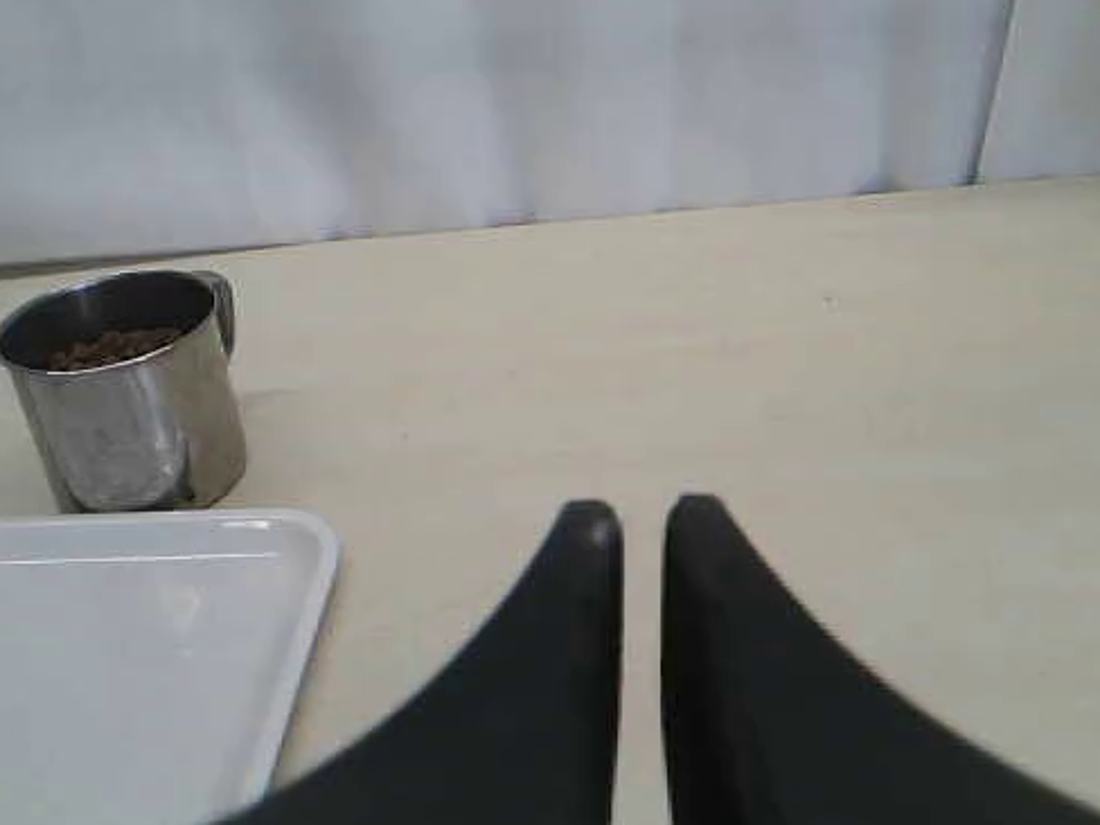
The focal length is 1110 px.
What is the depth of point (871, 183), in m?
0.756
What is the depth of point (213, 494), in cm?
47.0
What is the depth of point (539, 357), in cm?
57.5
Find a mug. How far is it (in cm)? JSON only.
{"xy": [138, 431], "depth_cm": 43.5}
